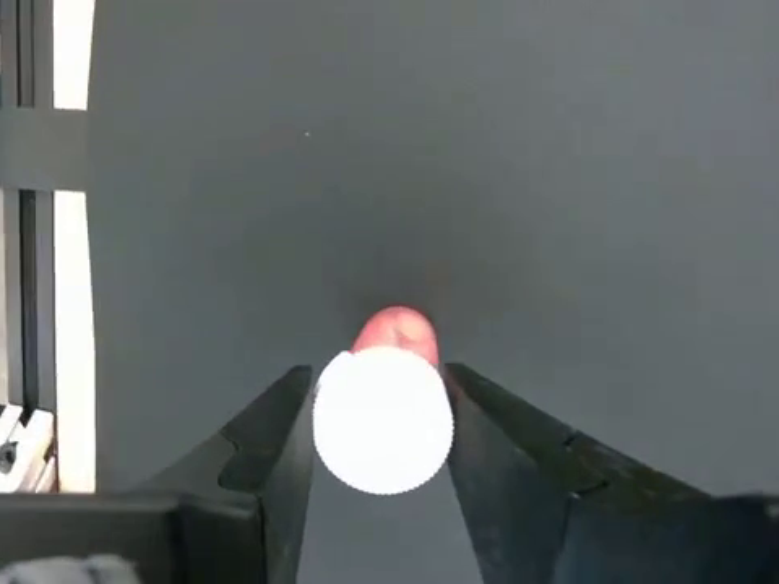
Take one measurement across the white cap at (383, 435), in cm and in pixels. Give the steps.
True size ≈ 2.6 cm
Edges: (383, 347), (383, 493)
Size in pixels = 493 - 347 = 146 px
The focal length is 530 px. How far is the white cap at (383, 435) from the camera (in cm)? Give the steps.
Depth = focal length * true size / size in pixels = 530 * 2.6 / 146 = 9.4 cm
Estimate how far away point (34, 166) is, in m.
0.17
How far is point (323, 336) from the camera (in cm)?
15.8
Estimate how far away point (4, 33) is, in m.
0.16
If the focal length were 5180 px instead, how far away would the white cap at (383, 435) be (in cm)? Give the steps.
Depth = focal length * true size / size in pixels = 5180 * 2.6 / 146 = 92.2 cm
